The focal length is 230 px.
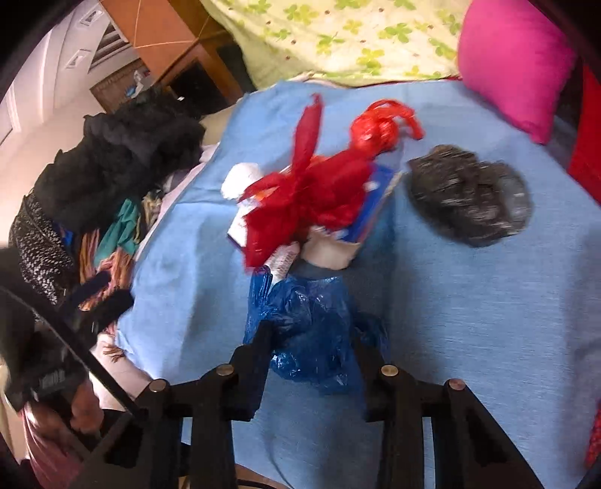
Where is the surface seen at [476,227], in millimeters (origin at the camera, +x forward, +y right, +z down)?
(124, 118, -26)

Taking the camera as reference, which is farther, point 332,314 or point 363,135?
point 363,135

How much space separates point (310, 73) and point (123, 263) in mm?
738

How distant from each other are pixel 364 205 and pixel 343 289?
0.188ft

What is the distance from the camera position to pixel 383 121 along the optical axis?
0.223m

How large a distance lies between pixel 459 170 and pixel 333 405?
0.193 m

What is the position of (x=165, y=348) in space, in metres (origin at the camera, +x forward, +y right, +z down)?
(0.256, -0.187, 0.112)

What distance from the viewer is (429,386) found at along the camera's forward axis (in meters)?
0.070

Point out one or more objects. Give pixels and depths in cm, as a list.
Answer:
- red bag (311, 196): 12.4 cm
- blue bag (311, 331): 11.6 cm

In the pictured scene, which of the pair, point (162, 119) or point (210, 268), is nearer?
point (210, 268)

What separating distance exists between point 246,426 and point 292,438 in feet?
0.131

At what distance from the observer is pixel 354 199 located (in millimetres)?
130

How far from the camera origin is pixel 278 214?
0.116m

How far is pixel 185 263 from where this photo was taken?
12.35 inches

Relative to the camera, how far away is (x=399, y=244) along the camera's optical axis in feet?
0.582

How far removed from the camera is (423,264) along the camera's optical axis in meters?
0.160

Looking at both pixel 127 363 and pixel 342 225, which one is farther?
pixel 127 363

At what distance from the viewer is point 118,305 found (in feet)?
0.388
